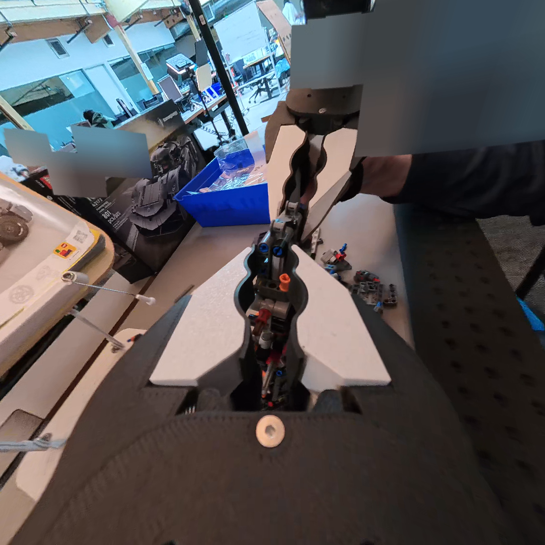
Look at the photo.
Of the pair pixel <65, 41> and pixel <129, 391>, the one farther out is pixel <65, 41>.
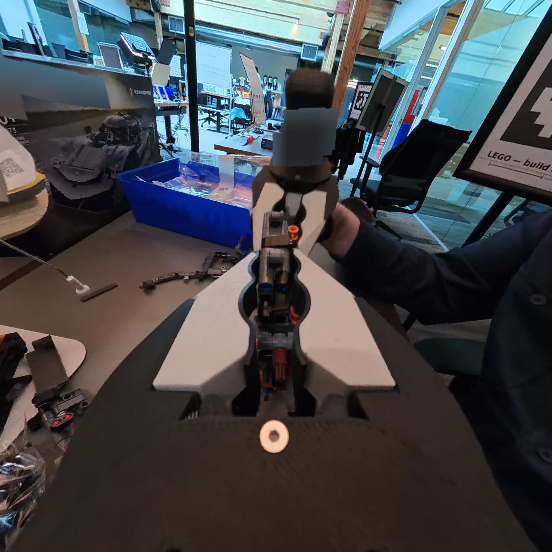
Of the pair pixel <342, 289> and pixel <526, 242>, the one farther out is pixel <526, 242>.
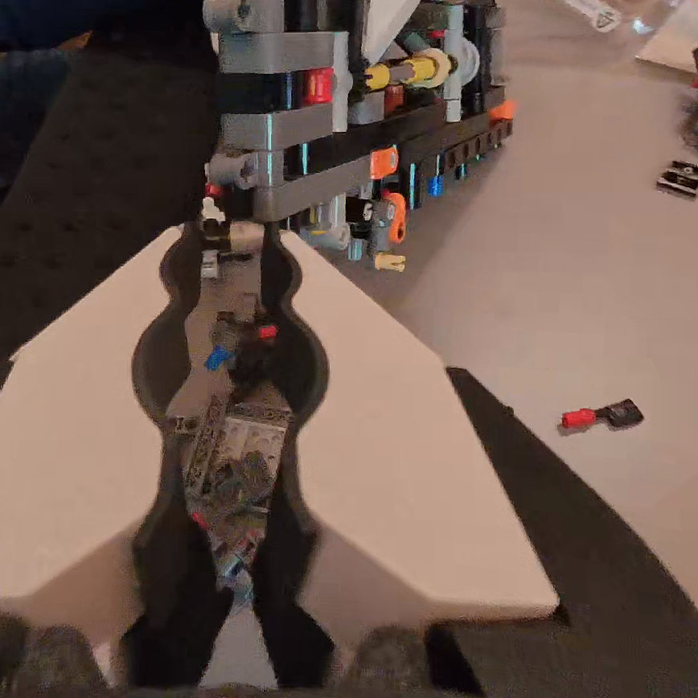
Of the pair pixel <151, 128> and pixel <122, 520>, the one farther out is pixel <151, 128>.
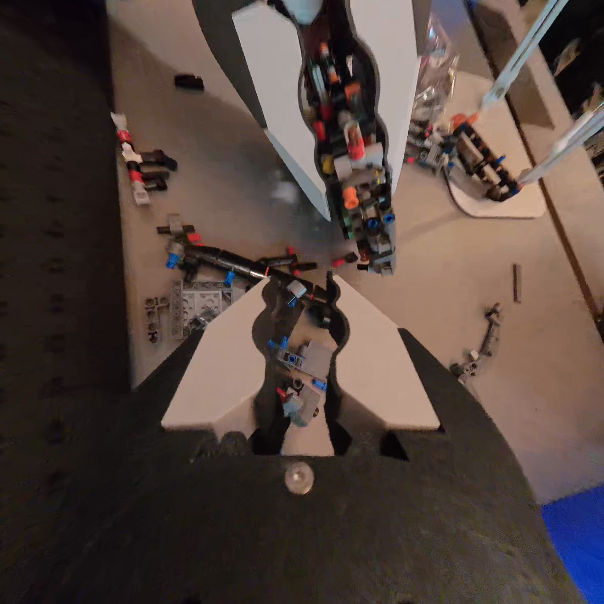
Of the pair pixel <239, 171> and pixel <519, 201>, the one farther out is pixel <519, 201>.
